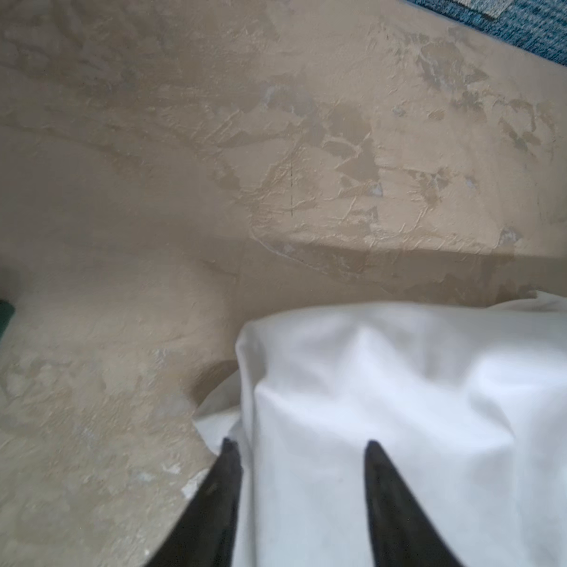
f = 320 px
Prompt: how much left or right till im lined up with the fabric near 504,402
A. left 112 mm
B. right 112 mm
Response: B

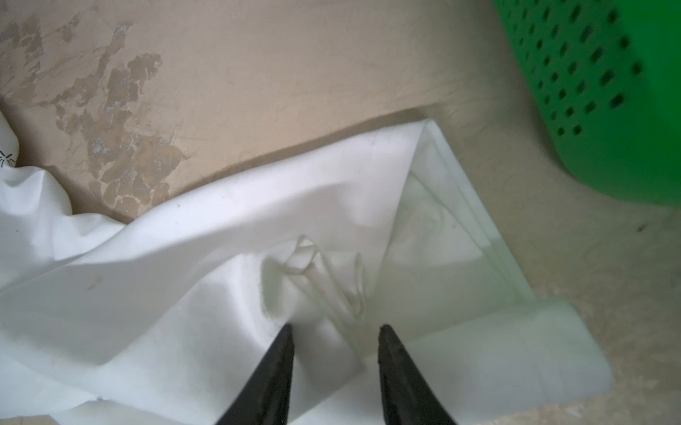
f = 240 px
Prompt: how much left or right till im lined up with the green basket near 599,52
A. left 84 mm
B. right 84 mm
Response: B

